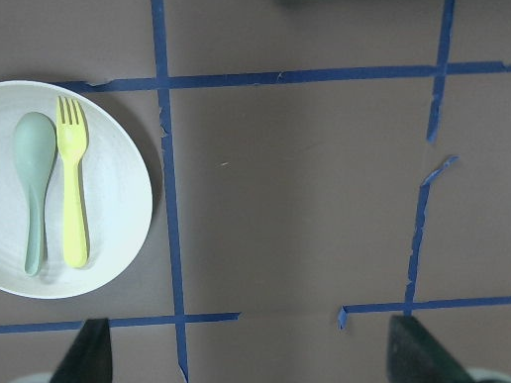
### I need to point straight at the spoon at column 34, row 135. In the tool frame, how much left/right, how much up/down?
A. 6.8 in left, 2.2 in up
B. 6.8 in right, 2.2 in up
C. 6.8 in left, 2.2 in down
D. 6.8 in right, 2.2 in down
A. 6.8 in left, 2.2 in up

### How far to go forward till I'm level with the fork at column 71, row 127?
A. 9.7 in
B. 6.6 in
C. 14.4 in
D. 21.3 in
A. 9.7 in

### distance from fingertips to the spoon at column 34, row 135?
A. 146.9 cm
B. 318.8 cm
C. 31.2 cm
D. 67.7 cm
C. 31.2 cm

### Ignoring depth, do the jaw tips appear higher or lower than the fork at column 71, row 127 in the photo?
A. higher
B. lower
B. lower

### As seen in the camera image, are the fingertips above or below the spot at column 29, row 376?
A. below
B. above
B. above

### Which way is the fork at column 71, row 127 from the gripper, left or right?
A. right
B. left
B. left

